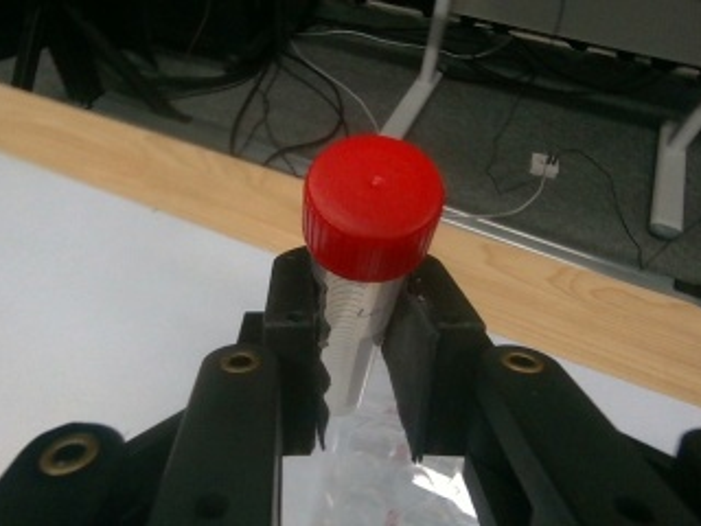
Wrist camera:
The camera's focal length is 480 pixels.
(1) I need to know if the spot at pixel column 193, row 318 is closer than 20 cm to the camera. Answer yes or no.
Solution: No.
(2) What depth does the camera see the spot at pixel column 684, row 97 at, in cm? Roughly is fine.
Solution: 171 cm.
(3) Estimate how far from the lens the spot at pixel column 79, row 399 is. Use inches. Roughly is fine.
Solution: 10 in.
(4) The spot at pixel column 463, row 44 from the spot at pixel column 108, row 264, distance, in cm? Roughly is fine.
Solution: 177 cm.
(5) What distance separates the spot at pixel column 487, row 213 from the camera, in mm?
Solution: 1273 mm.
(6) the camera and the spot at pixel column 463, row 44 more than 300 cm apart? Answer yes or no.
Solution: No.
